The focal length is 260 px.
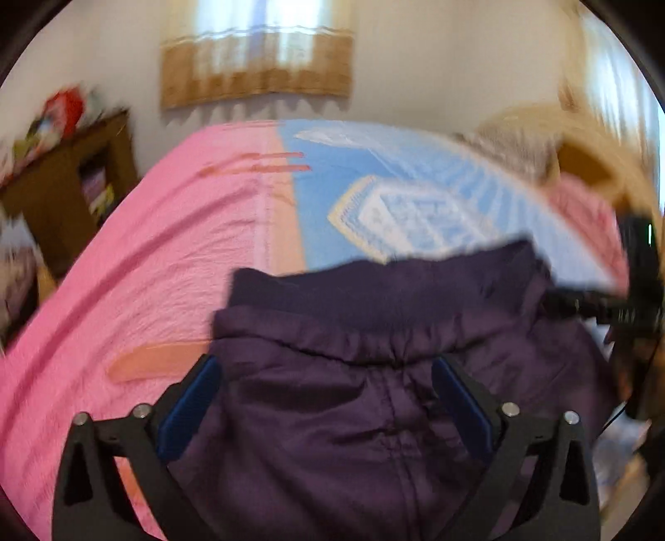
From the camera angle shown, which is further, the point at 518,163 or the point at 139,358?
the point at 518,163

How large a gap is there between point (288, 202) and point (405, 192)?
0.261 metres

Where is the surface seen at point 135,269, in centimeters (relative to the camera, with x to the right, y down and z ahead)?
(-25.8, -2.2, 28.0)

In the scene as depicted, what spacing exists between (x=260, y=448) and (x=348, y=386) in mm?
80

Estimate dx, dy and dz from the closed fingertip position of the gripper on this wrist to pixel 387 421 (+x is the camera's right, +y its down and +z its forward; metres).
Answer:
(0.047, 0.067, 0.039)

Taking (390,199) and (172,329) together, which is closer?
(172,329)

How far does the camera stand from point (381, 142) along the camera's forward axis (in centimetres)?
84.2

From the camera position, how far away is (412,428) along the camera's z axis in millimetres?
166

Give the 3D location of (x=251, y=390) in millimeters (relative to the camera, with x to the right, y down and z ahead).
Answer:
(-53, 77, 172)

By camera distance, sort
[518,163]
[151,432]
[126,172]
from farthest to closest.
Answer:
1. [126,172]
2. [518,163]
3. [151,432]

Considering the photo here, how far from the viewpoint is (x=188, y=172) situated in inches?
20.65

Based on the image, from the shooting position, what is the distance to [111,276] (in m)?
0.260

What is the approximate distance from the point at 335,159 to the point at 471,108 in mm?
1884

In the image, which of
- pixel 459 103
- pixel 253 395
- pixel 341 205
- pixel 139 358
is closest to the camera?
pixel 253 395

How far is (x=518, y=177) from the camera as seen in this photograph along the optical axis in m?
0.858

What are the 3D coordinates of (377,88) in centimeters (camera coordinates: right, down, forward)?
(43.5, -161.4, 161.7)

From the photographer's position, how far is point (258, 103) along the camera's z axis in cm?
157.3

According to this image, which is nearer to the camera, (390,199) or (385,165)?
(390,199)

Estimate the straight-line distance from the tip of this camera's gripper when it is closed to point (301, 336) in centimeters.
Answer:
6.8

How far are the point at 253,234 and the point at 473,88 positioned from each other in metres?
2.325

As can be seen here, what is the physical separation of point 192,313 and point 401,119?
2322 mm

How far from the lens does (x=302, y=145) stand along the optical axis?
717 mm

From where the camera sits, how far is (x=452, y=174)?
2.223 feet

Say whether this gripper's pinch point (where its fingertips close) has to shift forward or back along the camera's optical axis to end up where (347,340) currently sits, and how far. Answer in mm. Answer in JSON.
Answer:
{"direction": "forward", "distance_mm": 70}

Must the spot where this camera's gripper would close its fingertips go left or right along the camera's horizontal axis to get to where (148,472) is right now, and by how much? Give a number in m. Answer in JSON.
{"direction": "left", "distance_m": 0.041}

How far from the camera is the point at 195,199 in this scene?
41.3 centimetres

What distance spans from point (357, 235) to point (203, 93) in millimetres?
1918
